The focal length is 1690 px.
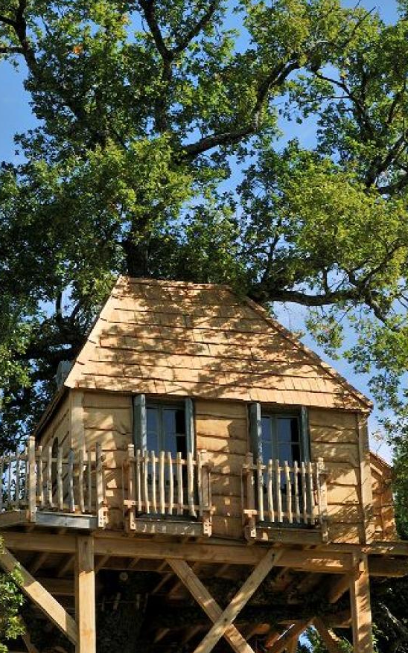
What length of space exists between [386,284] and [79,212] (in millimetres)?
5678

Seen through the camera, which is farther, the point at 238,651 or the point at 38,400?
the point at 38,400

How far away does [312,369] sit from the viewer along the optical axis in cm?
2912

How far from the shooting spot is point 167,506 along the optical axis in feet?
87.8

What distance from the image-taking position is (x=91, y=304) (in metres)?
32.3

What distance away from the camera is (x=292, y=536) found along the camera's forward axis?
89.3 ft

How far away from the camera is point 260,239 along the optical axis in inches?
1231

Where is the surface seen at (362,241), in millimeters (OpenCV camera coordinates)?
(2770, -1486, 29519)

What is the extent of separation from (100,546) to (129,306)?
4553 millimetres

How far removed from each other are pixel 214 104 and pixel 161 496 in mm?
9686

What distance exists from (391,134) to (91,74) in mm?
6080

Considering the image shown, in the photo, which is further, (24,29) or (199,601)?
(24,29)

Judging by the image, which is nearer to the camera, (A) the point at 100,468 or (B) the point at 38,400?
(A) the point at 100,468

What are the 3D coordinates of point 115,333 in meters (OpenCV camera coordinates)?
(-1.49, 0.11, 28.30)

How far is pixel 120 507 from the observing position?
87.2 ft

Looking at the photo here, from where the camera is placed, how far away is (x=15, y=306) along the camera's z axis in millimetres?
30169

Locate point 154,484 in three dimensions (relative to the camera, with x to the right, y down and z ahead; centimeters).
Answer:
(-77, 247, 2633)

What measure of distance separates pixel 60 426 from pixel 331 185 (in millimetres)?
6440

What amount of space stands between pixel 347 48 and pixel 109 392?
9.99 m

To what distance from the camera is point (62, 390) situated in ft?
89.8

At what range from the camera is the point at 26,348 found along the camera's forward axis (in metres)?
31.4
